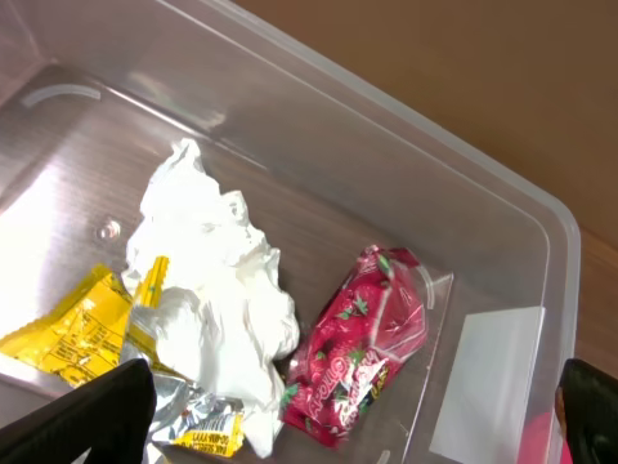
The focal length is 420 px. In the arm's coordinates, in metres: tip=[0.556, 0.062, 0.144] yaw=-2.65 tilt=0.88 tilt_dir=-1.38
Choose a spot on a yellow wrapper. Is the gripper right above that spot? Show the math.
Yellow wrapper: pixel (68, 343)
Going straight down, the gripper lands at: (273, 389)
Error right in the picture ≈ -0.090 m
Error up in the picture ≈ 0.018 m
Picture right, in the arm's axes = (cos(yaw), sin(yaw)) = (cos(-2.65), sin(-2.65)) = (-0.882, -0.472)
Picture up, in the arm's axes = (-sin(yaw), cos(yaw)) = (0.472, -0.882)
Move = error right × picture right + error up × picture up = -0.090 × (-0.882, -0.472) + 0.018 × (0.472, -0.882) = (0.088, 0.027) m
Goal = tip + move = (0.556, 0.062) + (0.088, 0.027) = (0.644, 0.089) m
Distance to move = √(0.088² + 0.027²) = 0.092 m
Lined up (within 0.02 m)? 0.092 ≥ 0.02, so no
